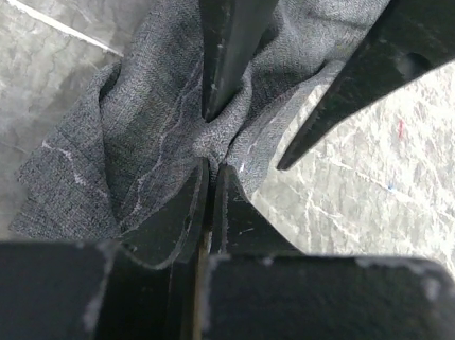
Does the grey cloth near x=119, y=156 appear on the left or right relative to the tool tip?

That's left.

